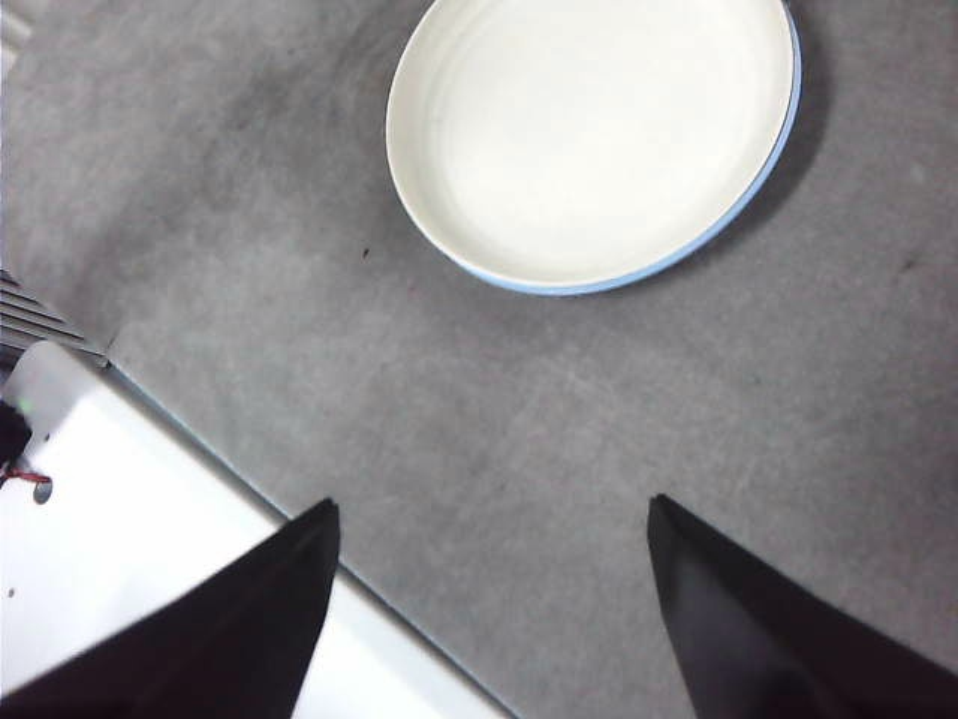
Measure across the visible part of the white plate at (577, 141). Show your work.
Physical size ≈ 20.0 cm
Opposite edges: (388, 146), (782, 146)
Size in pixels = 782 - 388 = 394 px
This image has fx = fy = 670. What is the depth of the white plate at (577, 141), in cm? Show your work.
Distance from the camera = focal length * physical size / size in pixels = 670 * 20.0 / 394 = 34.0 cm
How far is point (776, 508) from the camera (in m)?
0.279
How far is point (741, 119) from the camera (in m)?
0.318
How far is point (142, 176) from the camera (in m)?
0.508
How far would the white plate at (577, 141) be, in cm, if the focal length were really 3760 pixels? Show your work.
Distance from the camera = focal length * physical size / size in pixels = 3760 * 20.0 / 394 = 190.9 cm
